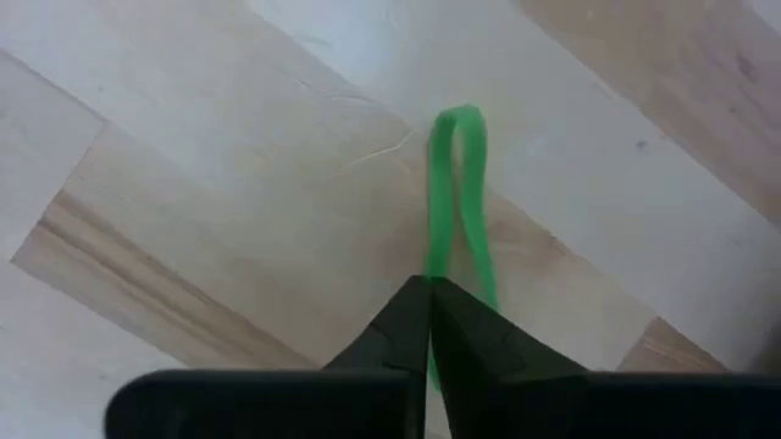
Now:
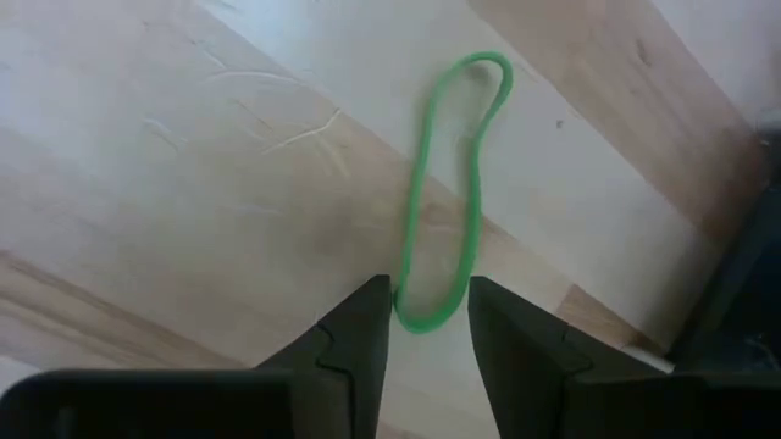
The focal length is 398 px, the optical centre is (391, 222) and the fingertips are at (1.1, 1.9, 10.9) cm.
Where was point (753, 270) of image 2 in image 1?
out of view
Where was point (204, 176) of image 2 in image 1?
[291, 187]
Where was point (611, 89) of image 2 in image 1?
[705, 109]
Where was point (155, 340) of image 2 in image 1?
[243, 332]
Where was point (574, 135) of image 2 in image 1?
[659, 157]
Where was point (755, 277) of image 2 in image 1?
out of view
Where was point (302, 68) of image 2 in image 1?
[378, 94]
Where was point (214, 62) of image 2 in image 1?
[304, 89]
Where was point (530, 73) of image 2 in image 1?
[611, 96]
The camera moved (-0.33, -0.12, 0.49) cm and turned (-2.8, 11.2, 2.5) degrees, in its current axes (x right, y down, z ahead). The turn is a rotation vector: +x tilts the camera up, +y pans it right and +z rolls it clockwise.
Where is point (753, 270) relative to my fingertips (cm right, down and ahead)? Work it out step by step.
In image 1: out of view, so can't triangulate
Estimated depth ~ 13.6 cm
Right of the camera = (x - centre x) * depth / focal length = (753 - 391) * 13.6 / 398 = 12.4 cm
Down from the camera = (y - centre y) * depth / focal length = (270 - 222) * 13.6 / 398 = 1.6 cm
From the fingertips = (right, down, depth) - fingertips = (12.4, 1.6, 13.6) - (1.1, 1.9, 10.9) = (11.3, -0.3, 2.7) cm
Would closing now pinch that exact spot? no
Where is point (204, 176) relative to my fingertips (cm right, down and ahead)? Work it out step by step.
In image 1: (291, 187)
Lens distortion: small
Without the rotation = (291, 187) rotated by (2.8, -11.2, -2.5) degrees = (200, 170)
Parallax in y = 170 - 176 = -6 px, too small to triangulate
Estimated depth ~ 9.3 cm
Right of the camera = (x - centre x) * depth / focal length = (204 - 391) * 9.3 / 398 = -4.4 cm
Down from the camera = (y - centre y) * depth / focal length = (176 - 222) * 9.3 / 398 = -1.1 cm
From the fingertips = (right, down, depth) - fingertips = (-4.4, -1.1, 9.3) - (1.1, 1.9, 10.9) = (-5.5, -3.0, -1.6) cm
Would closing now pinch that exact spot? no
